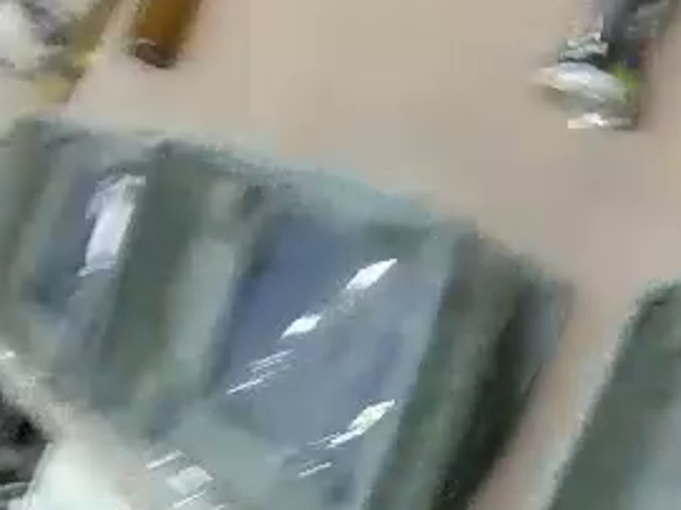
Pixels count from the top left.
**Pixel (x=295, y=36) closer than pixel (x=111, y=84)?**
yes

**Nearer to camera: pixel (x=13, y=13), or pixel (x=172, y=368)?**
pixel (x=172, y=368)

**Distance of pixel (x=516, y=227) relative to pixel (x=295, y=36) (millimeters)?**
about 319 mm

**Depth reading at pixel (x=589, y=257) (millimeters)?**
about 503 mm

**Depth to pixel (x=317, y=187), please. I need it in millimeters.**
about 524 mm

